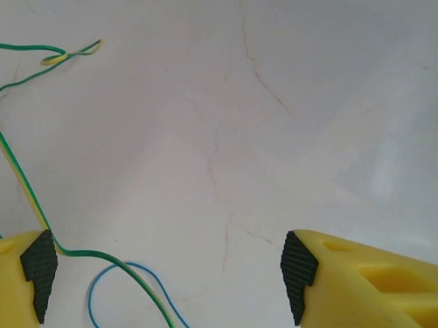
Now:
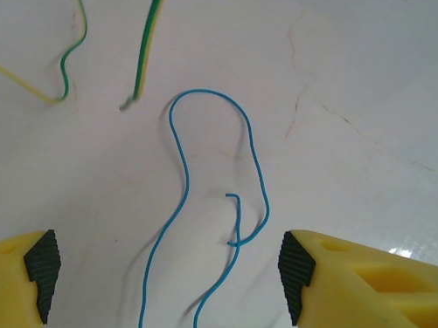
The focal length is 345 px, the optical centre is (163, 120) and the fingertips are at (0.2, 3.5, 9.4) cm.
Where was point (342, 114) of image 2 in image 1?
[264, 236]
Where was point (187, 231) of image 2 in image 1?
out of view
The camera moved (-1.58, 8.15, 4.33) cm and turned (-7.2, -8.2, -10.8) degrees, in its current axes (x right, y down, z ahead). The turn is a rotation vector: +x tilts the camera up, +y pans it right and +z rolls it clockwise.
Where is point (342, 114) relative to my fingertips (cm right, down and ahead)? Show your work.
In image 1: (264, 236)
Lens distortion: small
Corrected for the turn = (264, 236) rotated by (7.2, 8.2, 10.8) degrees = (295, 215)
Shift in y = 215 - 114 = 101 px
Pixels from centre = 215 - 120 = 95 px
Depth = (focal length * move down - pixels from centre * move ahead) / shift = (345 * 8.15 - 95 * 4.33) / 101 = (2811.75 - 411.35) / 101 = 2400.4 / 101 = 23.8 cm
Right of the camera ≈ 12.5 cm
Down from the camera ≈ -0.4 cm
From the fingertips = (right, down, depth) - fingertips = (12.5, -0.4, 23.8) - (0.2, 3.5, 9.4) = (12.3, -3.9, 14.4) cm
Between the fingers? no
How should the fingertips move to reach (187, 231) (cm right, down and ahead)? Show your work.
In image 1: out of view, so can't triangulate
Estimated depth ≈ 20.5 cm
Right of the camera = (x - centre x) * depth / focal length = (187 - 163) * 20.5 / 345 = 1.4 cm
Down from the camera = (y - centre y) * depth / focal length = (231 - 120) * 20.5 / 345 = 6.6 cm
From the fingertips = (right, down, depth) - fingertips = (1.4, 6.6, 20.5) - (0.2, 3.5, 9.4) = (1.2, 3.1, 11.1) cm
Between the fingers? no
